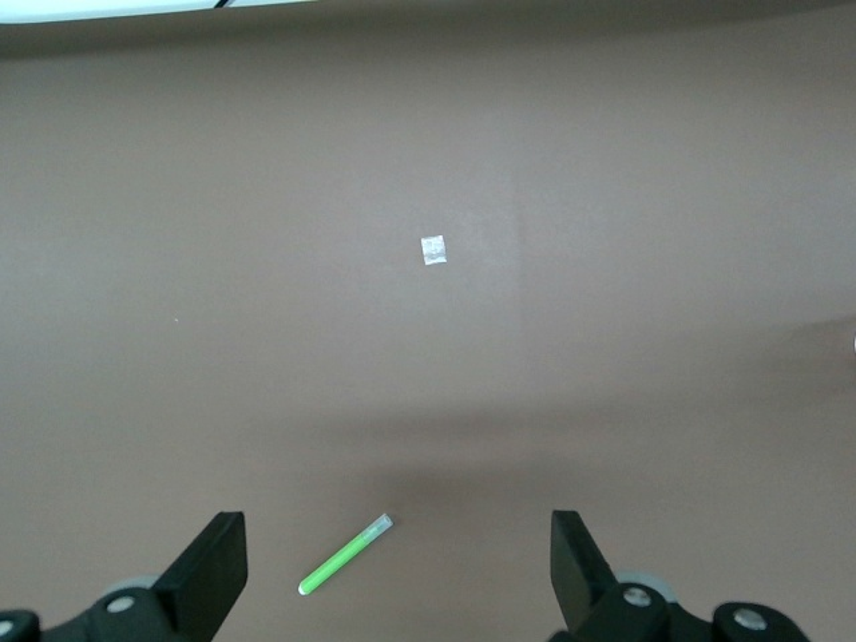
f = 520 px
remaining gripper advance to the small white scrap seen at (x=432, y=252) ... 41 cm
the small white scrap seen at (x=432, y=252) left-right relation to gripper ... right
